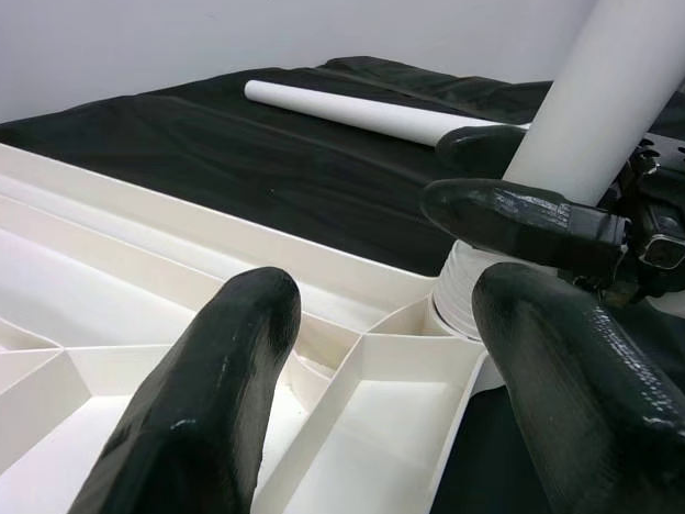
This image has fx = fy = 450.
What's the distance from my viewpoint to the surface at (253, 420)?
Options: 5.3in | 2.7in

2.7in

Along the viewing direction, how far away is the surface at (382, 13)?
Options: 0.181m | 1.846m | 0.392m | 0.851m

0.851m

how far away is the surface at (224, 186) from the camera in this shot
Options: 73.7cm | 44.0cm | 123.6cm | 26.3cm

44.0cm

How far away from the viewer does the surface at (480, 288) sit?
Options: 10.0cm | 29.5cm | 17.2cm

10.0cm

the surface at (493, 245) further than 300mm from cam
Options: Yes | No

No

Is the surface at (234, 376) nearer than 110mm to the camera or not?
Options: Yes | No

Yes

